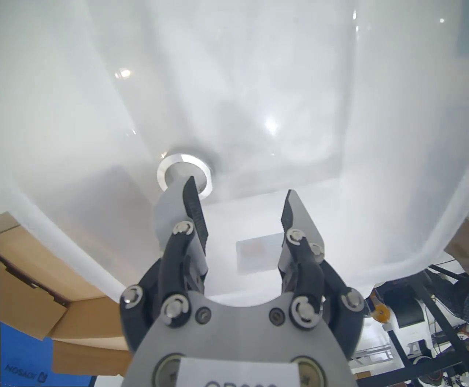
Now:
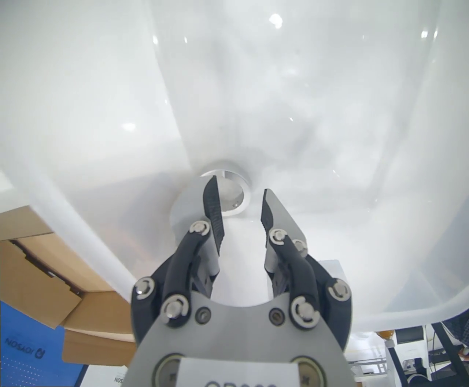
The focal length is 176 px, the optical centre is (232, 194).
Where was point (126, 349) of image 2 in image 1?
[119, 358]
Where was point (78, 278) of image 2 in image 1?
[61, 287]
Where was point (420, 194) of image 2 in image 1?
[381, 164]
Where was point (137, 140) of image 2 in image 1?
[95, 134]
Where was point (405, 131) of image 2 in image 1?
[352, 101]
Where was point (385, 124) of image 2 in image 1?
[331, 96]
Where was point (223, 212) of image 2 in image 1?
hidden
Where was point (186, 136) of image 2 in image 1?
[140, 126]
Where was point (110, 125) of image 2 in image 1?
[66, 122]
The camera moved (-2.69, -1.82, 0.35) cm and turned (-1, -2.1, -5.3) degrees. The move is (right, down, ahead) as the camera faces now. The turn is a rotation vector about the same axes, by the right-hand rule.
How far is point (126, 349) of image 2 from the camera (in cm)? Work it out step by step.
Match in image 1: (119, 358)
Lens distortion: too large to triangulate
Estimated depth ≈ 37.8 cm
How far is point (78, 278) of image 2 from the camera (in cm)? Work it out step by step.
Match in image 1: (61, 287)
Lens distortion: too large to triangulate
Estimated depth ≈ 27.3 cm
